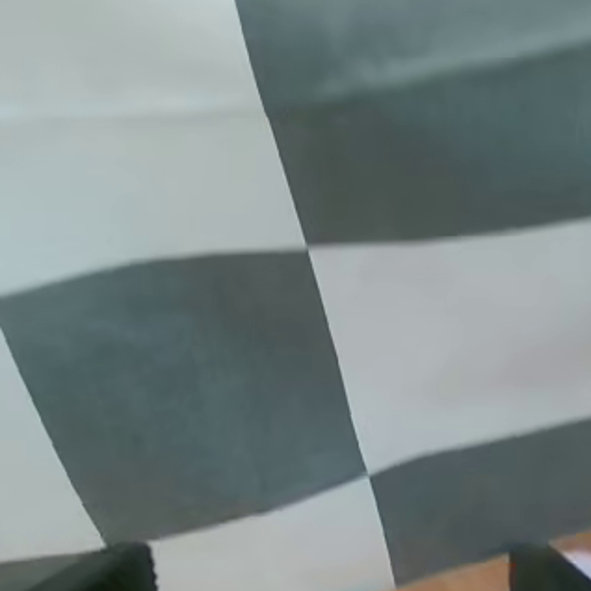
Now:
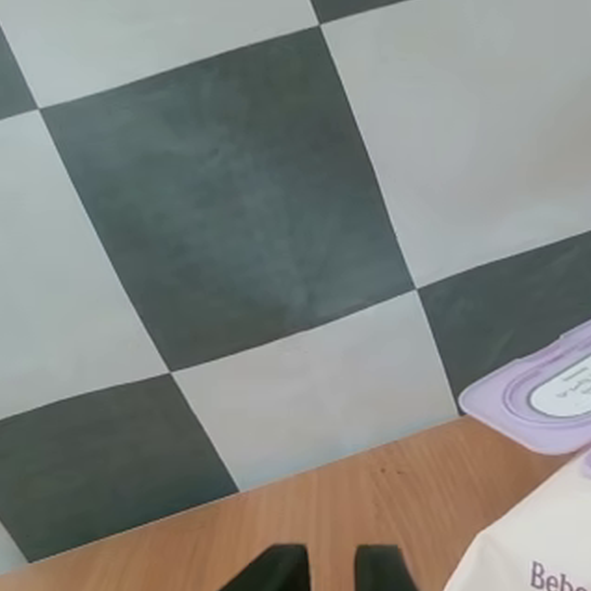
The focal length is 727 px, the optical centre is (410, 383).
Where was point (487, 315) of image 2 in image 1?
[433, 498]
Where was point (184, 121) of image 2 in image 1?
[151, 320]
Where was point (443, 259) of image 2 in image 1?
[395, 444]
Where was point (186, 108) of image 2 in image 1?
[155, 308]
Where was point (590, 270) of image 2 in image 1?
[533, 463]
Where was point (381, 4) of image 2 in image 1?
[373, 237]
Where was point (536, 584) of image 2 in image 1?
out of view
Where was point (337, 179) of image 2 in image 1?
[304, 379]
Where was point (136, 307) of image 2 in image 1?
[76, 485]
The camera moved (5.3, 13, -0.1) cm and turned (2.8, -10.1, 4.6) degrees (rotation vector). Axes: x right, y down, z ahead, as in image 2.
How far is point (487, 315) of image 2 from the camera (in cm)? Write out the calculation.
Match in image 1: (433, 498)
Lens distortion: small
With the camera's turn undone = (433, 498) rotated by (-2.8, 10.1, -4.6) degrees = (575, 530)
Shift in y = 530 - 315 = 215 px
Pixels from centre = 530 - 383 = 147 px
Depth = (focal length * move down - pixels from centre * move ahead) / shift = (727 * 13 - 147 * (-0.1)) / 215 = (9451 - (-14.7)) / 215 = 9465.7 / 215 = 44.0 cm
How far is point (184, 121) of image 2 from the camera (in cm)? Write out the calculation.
Match in image 1: (151, 320)
Lens distortion: small
With the camera's turn undone = (151, 320) rotated by (-2.8, 10.1, -4.6) degrees = (286, 373)
Shift in y = 373 - 121 = 252 px
Pixels from centre = 373 - 383 = -10 px
Depth = (focal length * move down - pixels from centre * move ahead) / shift = (727 * 13 - (-10) * (-0.1)) / 252 = (9451 - 1) / 252 = 9450 / 252 = 37.5 cm
